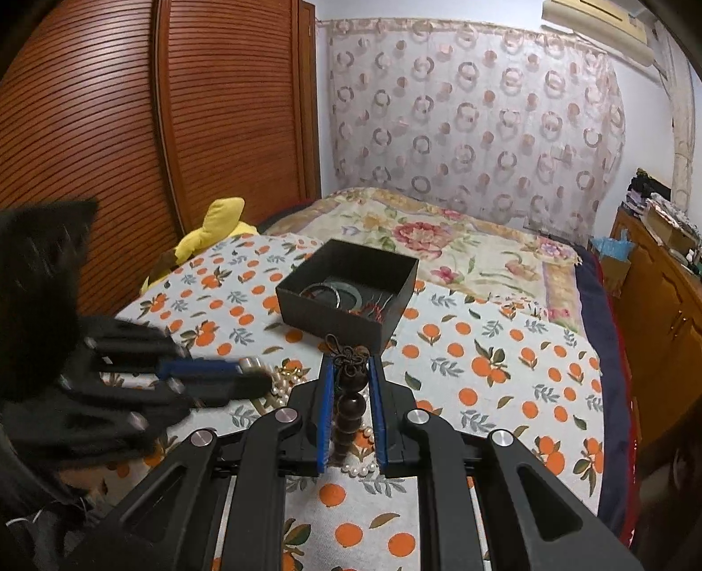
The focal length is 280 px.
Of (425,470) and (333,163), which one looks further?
(333,163)

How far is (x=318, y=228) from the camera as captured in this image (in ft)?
3.615

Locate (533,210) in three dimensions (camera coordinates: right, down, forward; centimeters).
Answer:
(135.6, -57.5, 167.4)

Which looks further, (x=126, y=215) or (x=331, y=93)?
(x=331, y=93)

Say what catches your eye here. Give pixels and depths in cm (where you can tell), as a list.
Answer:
- dark bead bracelet (349, 405)
- black box (335, 316): 27.7 cm

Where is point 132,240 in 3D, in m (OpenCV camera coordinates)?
(-0.721, -0.157, 0.687)

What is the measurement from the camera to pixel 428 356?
0.289m

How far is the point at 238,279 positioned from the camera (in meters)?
0.414

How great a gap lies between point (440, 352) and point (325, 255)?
201 millimetres

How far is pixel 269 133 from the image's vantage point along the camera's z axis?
1060mm

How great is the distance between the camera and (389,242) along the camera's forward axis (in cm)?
108.8

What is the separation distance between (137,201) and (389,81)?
6.200 feet

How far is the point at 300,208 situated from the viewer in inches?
51.21

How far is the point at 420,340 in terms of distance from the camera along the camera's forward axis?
30.9 cm

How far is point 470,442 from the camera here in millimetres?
67

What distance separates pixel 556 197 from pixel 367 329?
6.701 feet

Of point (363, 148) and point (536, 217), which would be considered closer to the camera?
point (536, 217)

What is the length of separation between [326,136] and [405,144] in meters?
0.693
